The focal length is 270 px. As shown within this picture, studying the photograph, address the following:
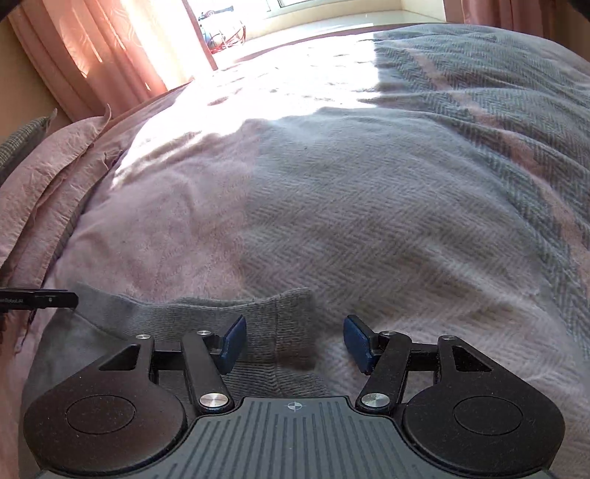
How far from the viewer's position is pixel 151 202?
1.096 feet

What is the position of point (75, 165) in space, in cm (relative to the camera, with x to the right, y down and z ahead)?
(-47.2, -20.2, 44.8)

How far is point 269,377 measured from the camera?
0.506 feet

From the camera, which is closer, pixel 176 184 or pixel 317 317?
pixel 317 317

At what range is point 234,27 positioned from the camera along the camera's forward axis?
1.253 m

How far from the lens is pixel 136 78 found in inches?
40.28

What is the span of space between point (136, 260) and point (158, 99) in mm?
676

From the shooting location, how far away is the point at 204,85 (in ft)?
1.907

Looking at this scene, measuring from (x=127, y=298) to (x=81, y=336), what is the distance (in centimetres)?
7.7

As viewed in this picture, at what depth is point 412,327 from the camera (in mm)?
144

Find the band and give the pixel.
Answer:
(192, 317)

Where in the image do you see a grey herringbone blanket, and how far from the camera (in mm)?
[424,203], 186 mm

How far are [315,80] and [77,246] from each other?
1.573 feet

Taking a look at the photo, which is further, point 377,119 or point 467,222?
point 377,119

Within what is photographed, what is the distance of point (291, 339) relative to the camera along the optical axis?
0.162m

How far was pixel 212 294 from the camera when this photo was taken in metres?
0.210

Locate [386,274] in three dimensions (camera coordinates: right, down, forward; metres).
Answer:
(0.062, 0.011, 0.168)

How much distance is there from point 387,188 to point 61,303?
376 mm

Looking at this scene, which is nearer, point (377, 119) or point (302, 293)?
point (302, 293)
